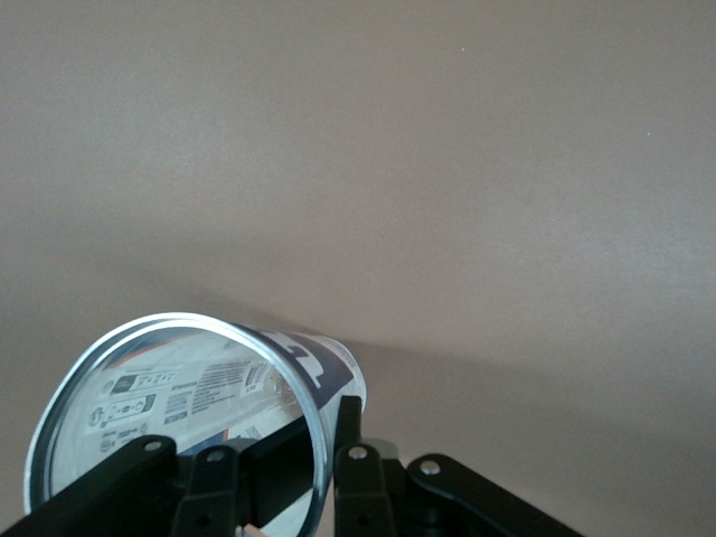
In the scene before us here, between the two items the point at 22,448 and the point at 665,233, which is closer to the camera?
the point at 665,233

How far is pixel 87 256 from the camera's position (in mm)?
326

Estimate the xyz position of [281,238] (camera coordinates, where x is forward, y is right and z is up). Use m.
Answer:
(0.310, -0.057, 0.025)

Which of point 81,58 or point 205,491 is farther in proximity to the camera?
point 81,58

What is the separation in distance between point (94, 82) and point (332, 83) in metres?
0.178

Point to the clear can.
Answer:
[178,391]

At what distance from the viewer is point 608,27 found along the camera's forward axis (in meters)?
0.279

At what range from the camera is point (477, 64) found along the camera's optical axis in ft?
0.946

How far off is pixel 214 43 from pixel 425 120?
0.160 metres

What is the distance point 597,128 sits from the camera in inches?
11.16

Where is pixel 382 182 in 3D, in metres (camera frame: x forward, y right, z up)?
(0.300, 0.014, 0.062)

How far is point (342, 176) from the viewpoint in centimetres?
30.2

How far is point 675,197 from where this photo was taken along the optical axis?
0.281 m

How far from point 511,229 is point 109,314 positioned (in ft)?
0.990

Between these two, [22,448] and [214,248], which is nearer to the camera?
[214,248]

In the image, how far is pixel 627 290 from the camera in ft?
0.945

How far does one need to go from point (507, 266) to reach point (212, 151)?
0.223 meters

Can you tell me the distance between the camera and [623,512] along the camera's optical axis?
0.974 ft
